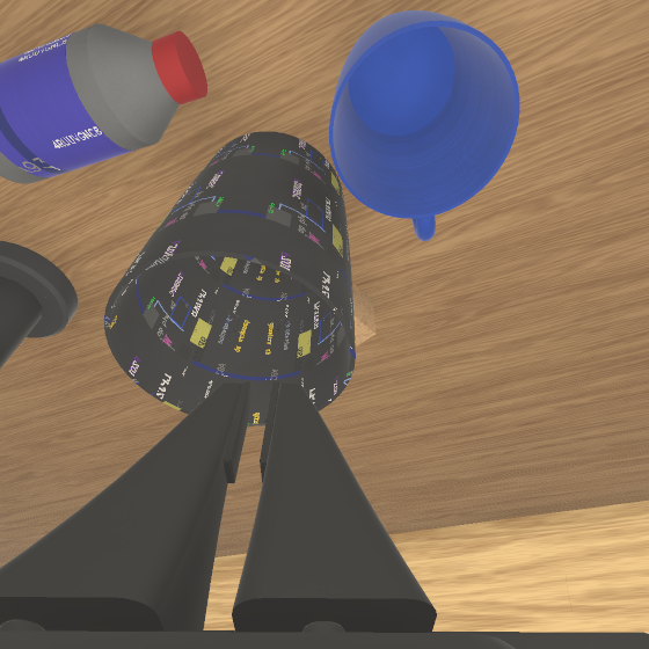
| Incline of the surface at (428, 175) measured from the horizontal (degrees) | 87 deg |
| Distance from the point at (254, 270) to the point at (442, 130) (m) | 0.159 m |
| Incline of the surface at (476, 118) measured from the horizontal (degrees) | 86 deg |
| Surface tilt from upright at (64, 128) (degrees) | 82 deg |
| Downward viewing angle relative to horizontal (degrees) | 47 deg |
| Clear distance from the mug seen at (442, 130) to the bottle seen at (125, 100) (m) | 0.071 m |
